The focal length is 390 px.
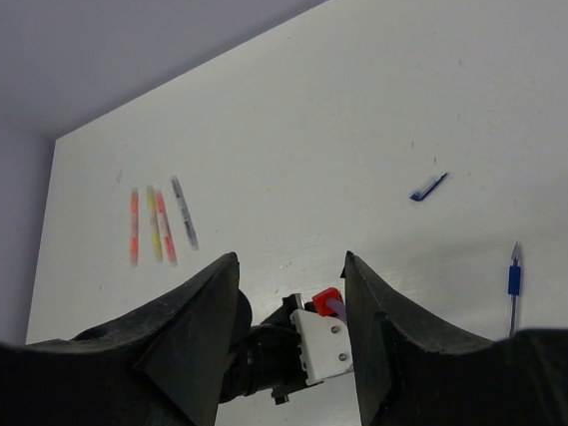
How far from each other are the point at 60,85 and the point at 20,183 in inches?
9.93

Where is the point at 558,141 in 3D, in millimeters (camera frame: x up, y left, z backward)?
(76, -291, -398)

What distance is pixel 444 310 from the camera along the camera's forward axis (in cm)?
41.3

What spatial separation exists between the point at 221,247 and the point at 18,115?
0.636 metres

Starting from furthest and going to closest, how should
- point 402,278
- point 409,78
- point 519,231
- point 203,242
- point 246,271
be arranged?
point 203,242, point 246,271, point 409,78, point 402,278, point 519,231

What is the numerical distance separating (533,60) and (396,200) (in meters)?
0.222

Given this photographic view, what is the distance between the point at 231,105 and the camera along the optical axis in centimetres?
67.6

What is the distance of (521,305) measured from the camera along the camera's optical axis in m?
0.377

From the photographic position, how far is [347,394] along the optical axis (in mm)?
444

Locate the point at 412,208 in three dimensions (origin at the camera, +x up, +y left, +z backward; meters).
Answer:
(0.006, -0.154, -0.462)

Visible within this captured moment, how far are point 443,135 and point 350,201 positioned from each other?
0.457 ft

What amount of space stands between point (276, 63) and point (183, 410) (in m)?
0.632

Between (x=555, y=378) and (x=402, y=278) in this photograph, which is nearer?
(x=555, y=378)

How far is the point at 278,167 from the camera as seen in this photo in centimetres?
58.6

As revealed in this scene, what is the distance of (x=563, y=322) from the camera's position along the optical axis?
35.5cm

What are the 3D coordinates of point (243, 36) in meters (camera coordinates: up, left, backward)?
(0.316, 0.073, -0.704)

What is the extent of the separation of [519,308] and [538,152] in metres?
0.169

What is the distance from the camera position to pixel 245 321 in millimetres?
275

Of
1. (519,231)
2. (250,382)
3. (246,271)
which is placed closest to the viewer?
(250,382)

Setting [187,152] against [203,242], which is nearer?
[203,242]

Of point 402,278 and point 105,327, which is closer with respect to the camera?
point 105,327

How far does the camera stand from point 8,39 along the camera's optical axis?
2.289 ft

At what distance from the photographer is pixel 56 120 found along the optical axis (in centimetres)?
91.4
